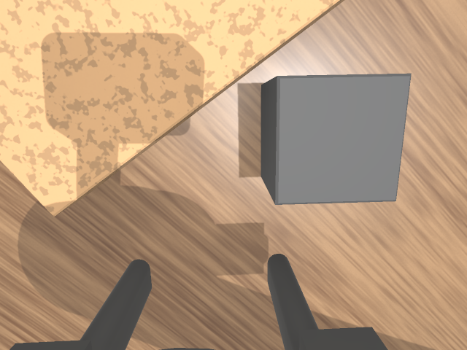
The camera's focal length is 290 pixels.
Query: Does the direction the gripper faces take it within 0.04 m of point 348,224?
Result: no
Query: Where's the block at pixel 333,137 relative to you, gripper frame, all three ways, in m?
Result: 0.045 to the right, 0.066 up and 0.025 back
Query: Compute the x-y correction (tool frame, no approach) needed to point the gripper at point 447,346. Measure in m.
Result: 0.146 to the right and 0.068 down
